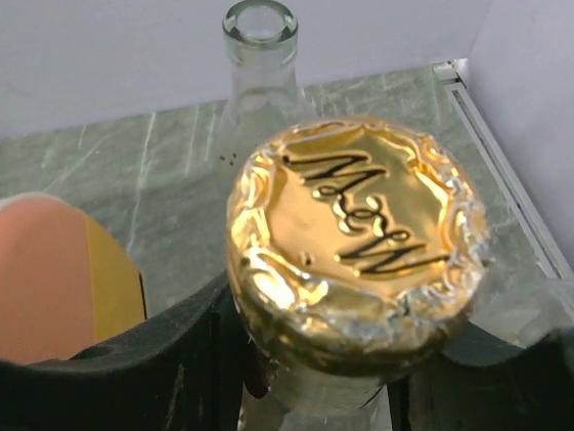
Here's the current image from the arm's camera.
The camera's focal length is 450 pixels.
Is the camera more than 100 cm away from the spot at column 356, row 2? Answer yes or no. no
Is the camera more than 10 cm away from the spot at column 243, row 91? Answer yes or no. yes
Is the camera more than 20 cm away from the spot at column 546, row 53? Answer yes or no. yes
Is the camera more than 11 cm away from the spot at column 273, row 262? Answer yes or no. no
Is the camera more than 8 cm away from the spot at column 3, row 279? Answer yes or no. yes
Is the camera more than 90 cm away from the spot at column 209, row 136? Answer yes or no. no
